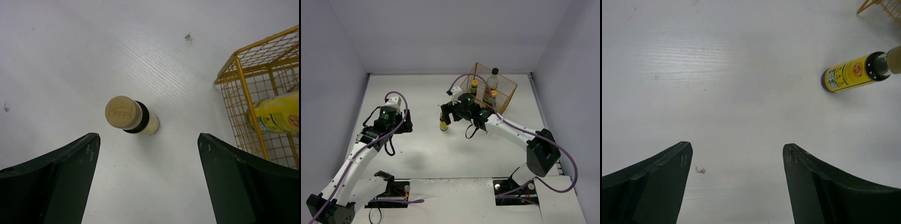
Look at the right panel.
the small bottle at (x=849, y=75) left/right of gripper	right
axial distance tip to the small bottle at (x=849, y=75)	0.140m
